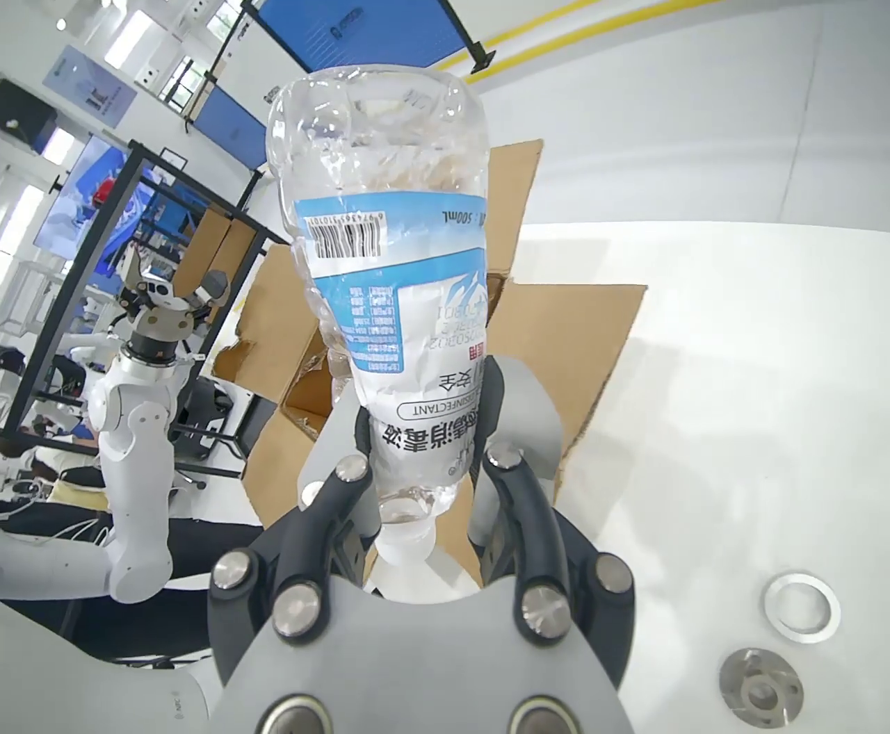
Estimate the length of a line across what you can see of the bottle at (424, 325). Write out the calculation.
Actual size ≈ 11.9 cm
Endpoints: (357, 64), (464, 476)
Size in pixels = √((464 − 357)² + (476 − 64)²) = 426 px
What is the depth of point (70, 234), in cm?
302.2
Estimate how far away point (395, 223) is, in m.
0.076
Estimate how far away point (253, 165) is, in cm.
386.5
